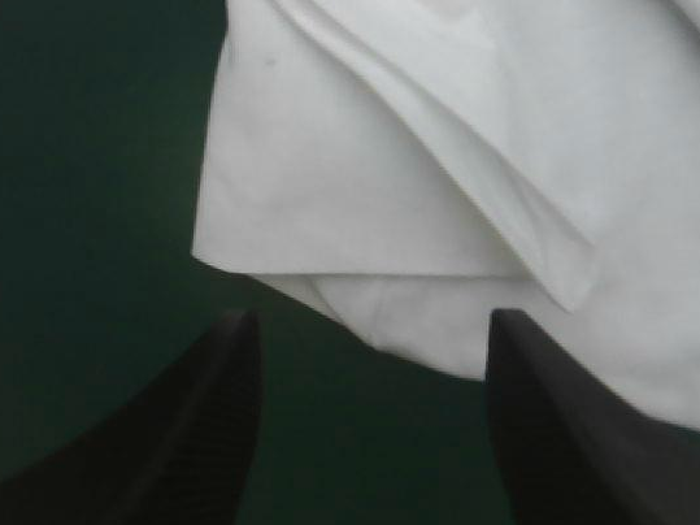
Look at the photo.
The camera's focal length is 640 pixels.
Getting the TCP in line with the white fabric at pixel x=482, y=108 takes 2.8 cm right and 3.1 cm up.
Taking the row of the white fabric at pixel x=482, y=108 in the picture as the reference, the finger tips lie below it.
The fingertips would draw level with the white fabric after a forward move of 6.4 cm.
